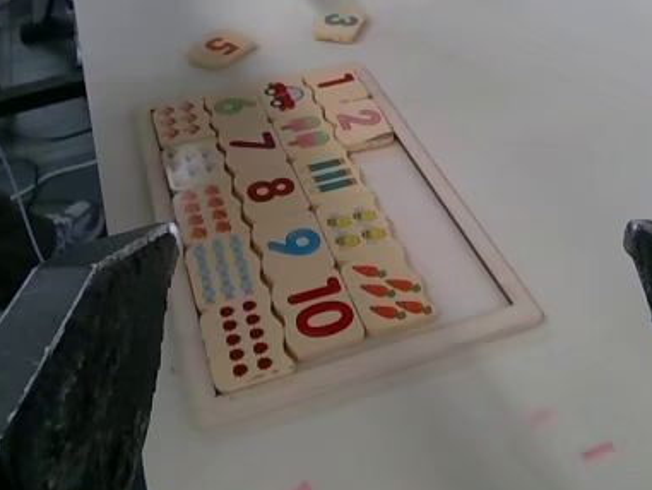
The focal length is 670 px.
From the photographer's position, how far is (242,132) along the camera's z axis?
33.4cm

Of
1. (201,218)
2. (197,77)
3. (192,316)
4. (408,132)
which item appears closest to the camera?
(192,316)

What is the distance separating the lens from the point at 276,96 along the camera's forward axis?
0.355 metres

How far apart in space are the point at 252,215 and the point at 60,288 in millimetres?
220

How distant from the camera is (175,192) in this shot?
1.000 ft

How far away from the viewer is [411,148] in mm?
323

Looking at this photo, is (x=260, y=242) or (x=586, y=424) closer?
(x=586, y=424)

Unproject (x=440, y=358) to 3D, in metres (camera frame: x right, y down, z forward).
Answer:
(0.041, 0.040, 0.239)

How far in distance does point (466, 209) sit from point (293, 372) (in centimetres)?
10.9

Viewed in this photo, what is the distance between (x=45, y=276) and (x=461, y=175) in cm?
25.6

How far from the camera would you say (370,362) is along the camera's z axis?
23.7cm

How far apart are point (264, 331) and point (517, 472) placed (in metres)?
0.097

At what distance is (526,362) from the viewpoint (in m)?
0.236

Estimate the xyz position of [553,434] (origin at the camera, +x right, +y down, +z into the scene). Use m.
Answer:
(0.073, 0.061, 0.217)

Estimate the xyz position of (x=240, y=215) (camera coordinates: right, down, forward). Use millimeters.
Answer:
(-37, -13, 290)

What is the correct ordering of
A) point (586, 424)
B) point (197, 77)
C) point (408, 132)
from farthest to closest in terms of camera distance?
point (197, 77)
point (408, 132)
point (586, 424)

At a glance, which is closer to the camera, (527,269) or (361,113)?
(527,269)

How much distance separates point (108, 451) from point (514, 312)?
19.9cm

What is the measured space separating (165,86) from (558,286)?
24.3 centimetres

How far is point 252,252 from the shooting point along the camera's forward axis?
27.4cm

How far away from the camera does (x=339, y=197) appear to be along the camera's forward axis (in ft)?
0.969

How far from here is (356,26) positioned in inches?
16.05

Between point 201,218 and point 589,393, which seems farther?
point 201,218
